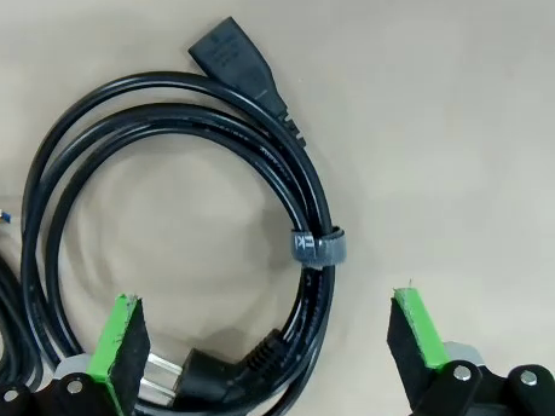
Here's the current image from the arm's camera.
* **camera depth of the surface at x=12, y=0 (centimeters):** 17
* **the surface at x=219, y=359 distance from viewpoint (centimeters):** 20
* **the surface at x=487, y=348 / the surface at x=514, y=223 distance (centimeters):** 7
